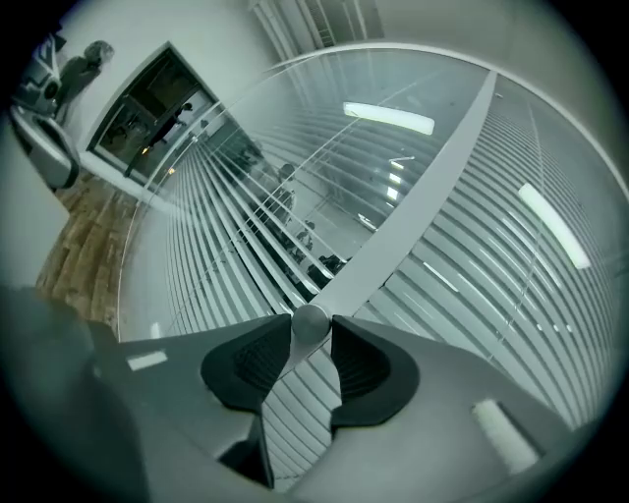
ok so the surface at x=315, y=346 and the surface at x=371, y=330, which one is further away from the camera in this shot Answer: surface at x=315, y=346
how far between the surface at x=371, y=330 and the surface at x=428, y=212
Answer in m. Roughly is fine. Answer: 0.10
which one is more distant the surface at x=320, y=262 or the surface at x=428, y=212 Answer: surface at x=320, y=262
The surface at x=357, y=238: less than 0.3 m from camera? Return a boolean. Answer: True
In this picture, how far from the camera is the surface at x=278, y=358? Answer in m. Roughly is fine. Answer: 0.08
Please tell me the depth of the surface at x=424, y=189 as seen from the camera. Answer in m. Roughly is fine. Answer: 0.11
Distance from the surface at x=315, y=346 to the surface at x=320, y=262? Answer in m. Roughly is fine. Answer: 0.08
